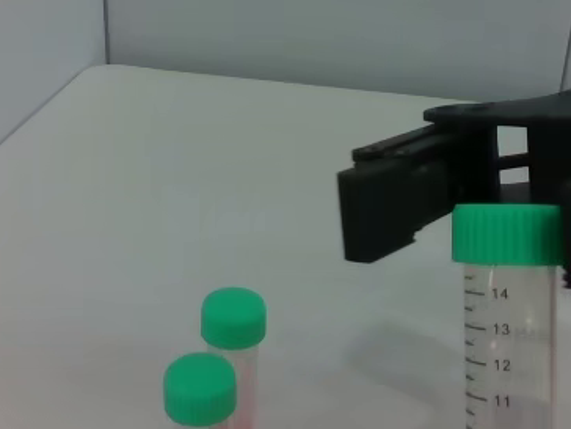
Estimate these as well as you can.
Which of the test tube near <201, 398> or the green cap near <232, 311> would a wiper moving upward from the image's bottom border reach sooner? the test tube
If a level laser beam moves upward across the image from its bottom, which of the test tube or the green cap near <232, 311> does it cross first? the test tube
